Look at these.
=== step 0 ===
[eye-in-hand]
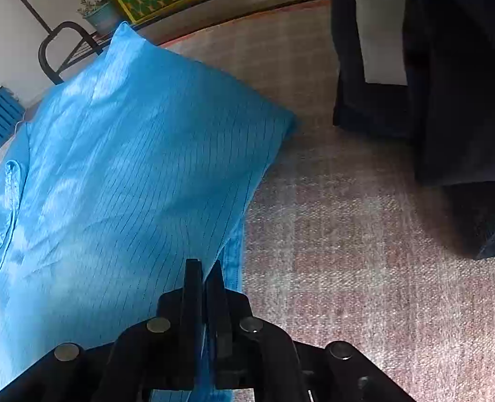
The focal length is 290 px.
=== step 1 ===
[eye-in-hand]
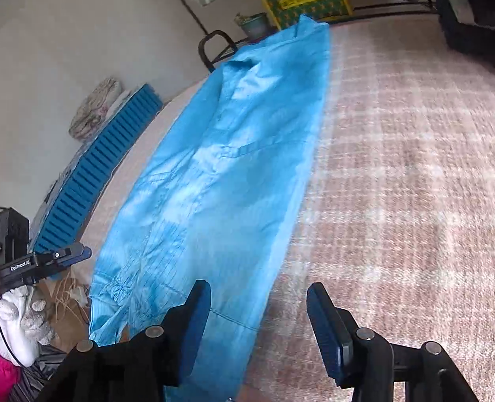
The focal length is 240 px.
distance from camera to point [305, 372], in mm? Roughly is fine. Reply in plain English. The depth is 101mm.
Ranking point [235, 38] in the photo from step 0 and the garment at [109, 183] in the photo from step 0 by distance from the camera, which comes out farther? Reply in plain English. That would be point [235, 38] in the photo from step 0.
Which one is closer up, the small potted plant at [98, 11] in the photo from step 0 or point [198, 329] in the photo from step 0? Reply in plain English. I'd say point [198, 329] in the photo from step 0.
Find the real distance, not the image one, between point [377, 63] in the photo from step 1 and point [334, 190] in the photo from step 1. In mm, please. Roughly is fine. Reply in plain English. My estimate is 216mm.
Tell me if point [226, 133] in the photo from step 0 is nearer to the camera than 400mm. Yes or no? yes
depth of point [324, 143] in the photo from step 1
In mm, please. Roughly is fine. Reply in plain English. It's roughly 196mm from the lens.
